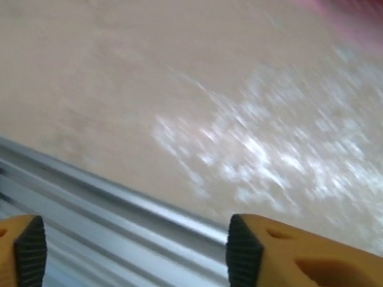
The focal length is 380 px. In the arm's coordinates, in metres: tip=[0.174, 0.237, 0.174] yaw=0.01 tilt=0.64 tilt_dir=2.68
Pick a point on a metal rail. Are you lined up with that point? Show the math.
Metal rail: at (99, 195)
Where the gripper would land if it went straight down: (291, 114)
Gap right in the image ≈ -0.152 m
Gap up in the image ≈ -0.090 m
Image right, in the arm's axes = (cos(yaw), sin(yaw)) = (cos(0.01), sin(0.01)) = (1.000, 0.010)
Image up, in the arm's axes = (-sin(yaw), cos(yaw)) = (-0.010, 1.000)
Move = gap right · image right + gap up · image up = -0.152 · (1.000, 0.010) + (-0.090) · (-0.010, 1.000) = (-0.151, -0.092) m
New position = tip + move = (0.174, 0.237) + (-0.151, -0.092) = (0.023, 0.145) m
Distance to move = √((-0.151)² + (-0.092)²) = 0.177 m
Lined up (within 0.02 m)? 0.177 ≥ 0.02, so no
